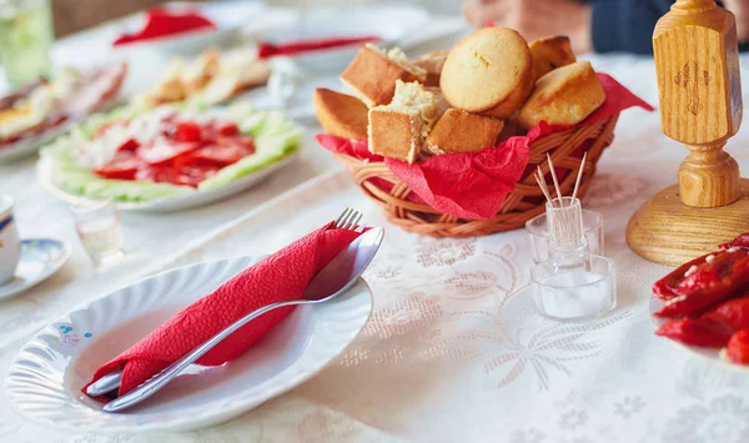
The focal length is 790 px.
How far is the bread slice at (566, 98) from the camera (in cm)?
86.1
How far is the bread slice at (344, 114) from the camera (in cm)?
97.2
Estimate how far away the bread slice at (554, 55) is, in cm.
96.1
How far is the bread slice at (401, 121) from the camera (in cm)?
87.1
